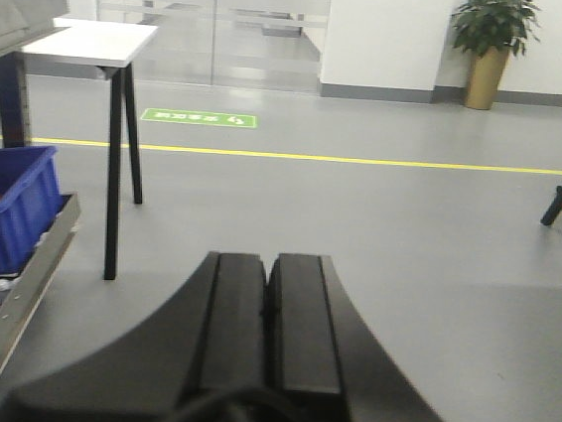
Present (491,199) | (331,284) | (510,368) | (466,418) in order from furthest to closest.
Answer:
1. (491,199)
2. (510,368)
3. (466,418)
4. (331,284)

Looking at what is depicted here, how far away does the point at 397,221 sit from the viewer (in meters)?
2.197

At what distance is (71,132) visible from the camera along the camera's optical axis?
276.4cm

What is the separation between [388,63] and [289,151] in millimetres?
1609

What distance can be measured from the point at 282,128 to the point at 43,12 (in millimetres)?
2215

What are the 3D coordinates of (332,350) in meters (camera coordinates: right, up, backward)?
(0.009, -0.024, -0.089)

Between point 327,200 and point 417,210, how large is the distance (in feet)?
1.369

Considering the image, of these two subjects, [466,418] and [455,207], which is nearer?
[466,418]

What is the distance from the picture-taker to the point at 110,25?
6.007ft

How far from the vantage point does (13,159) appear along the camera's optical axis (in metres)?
1.261

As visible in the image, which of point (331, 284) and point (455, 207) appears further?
point (455, 207)

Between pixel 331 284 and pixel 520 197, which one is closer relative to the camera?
pixel 331 284

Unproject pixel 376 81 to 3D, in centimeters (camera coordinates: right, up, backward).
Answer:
(77.7, 104.9, -399.0)

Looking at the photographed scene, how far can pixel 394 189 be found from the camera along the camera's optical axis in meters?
2.508

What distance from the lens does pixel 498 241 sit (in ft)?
7.003

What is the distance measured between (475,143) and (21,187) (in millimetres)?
2903

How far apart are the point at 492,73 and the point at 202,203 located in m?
2.931

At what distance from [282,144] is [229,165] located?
48.5 cm

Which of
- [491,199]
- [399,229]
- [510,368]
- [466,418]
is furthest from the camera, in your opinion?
[491,199]

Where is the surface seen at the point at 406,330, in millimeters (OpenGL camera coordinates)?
(385, -366, -1570)

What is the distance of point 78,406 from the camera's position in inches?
2.44

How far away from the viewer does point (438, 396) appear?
1353mm

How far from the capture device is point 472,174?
2.787 metres
